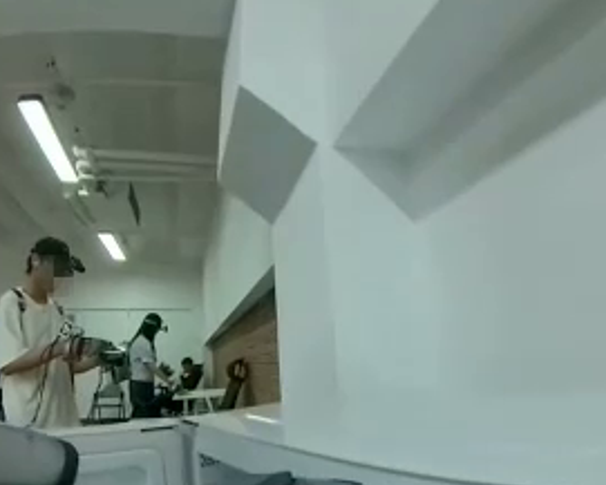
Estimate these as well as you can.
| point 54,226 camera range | 411 cm |
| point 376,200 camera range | 64 cm |
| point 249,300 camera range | 179 cm |
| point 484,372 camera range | 45 cm |
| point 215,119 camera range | 285 cm |
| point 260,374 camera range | 189 cm |
